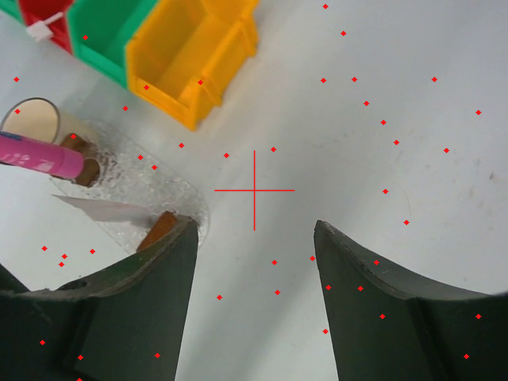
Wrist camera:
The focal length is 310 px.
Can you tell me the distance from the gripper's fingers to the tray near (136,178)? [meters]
0.350 m
